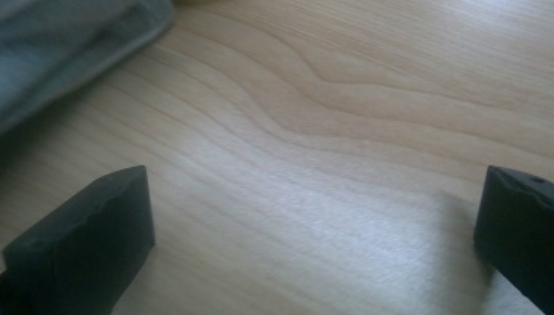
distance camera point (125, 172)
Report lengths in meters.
0.081
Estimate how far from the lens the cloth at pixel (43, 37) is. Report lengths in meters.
0.098
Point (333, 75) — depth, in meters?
0.123
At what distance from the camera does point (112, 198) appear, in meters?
0.069
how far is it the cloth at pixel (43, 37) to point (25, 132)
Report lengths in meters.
0.040
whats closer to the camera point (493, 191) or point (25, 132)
point (493, 191)
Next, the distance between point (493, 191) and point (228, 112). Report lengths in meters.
0.084
